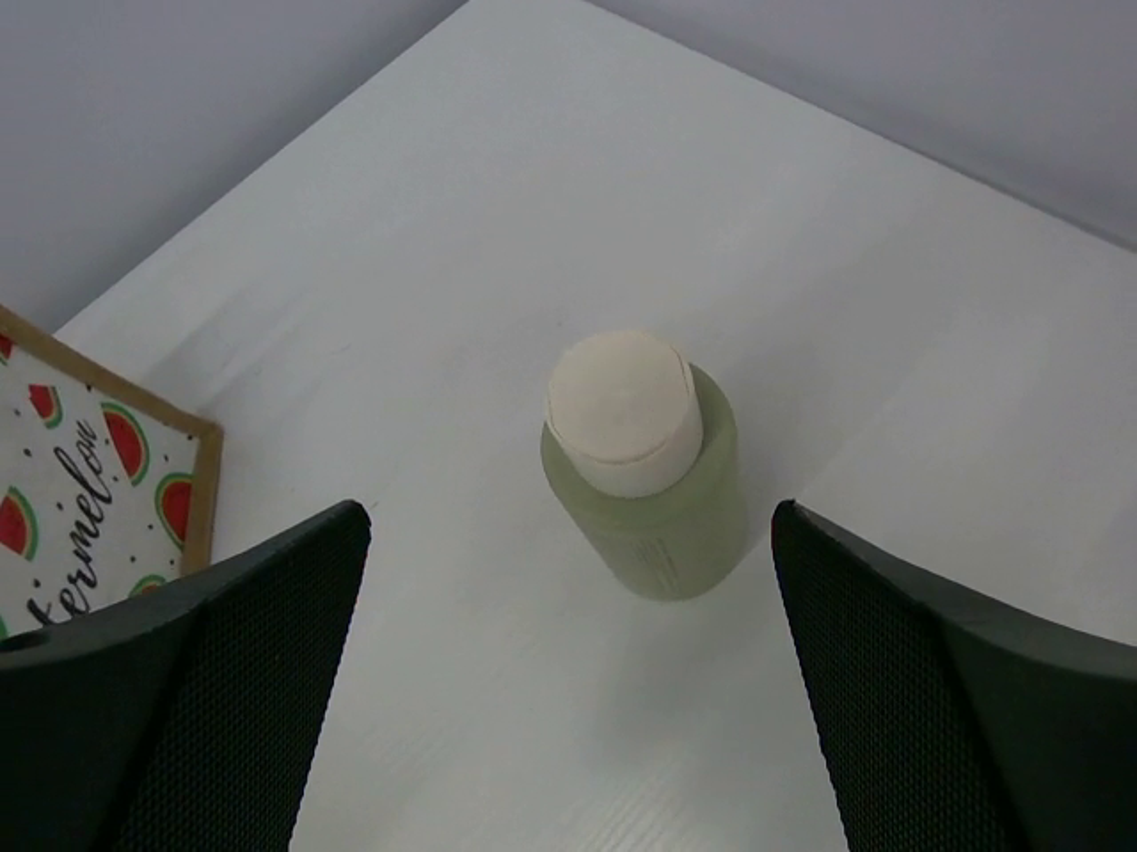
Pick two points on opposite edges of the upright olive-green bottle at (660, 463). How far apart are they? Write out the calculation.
Actual span ≈ 6.6 cm
Edges: (547, 477), (736, 455)
Span in the image = √((736 − 547)² + (477 − 455)²) = 190 px
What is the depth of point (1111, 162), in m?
0.35
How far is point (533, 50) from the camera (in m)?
0.55
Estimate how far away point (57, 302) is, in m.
0.53
